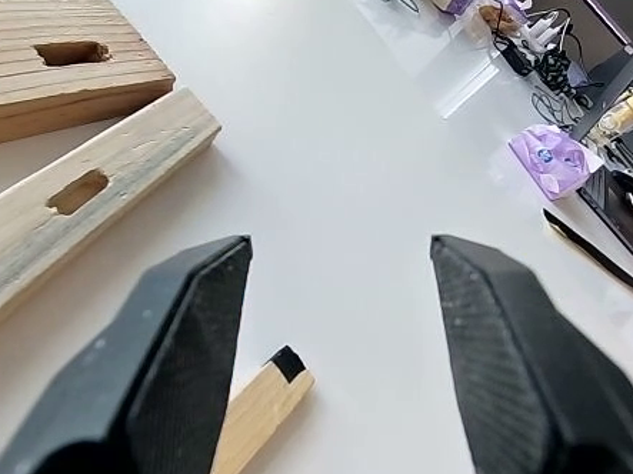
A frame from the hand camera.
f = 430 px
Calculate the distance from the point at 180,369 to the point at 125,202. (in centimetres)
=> 15.9 centimetres.
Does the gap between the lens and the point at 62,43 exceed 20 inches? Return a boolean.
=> False
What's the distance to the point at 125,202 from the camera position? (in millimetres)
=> 208 millimetres.
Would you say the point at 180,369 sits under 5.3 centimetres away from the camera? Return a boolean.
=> False
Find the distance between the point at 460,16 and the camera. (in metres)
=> 0.961 metres.
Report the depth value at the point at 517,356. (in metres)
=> 0.060 metres.
